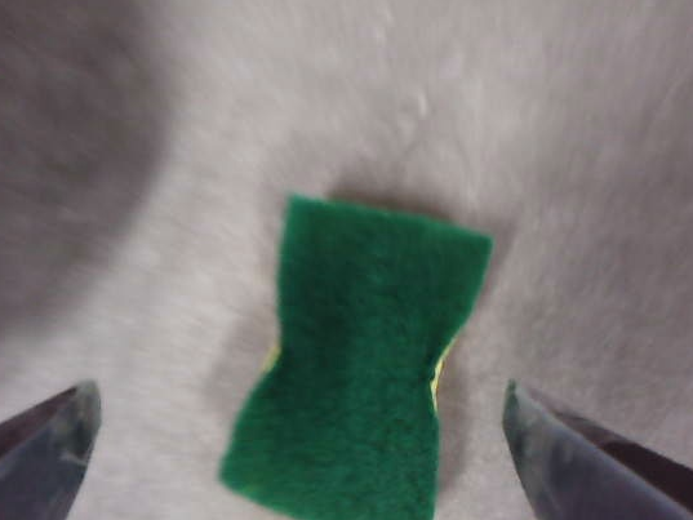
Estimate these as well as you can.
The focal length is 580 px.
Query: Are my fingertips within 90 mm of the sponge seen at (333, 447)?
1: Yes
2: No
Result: 1: Yes
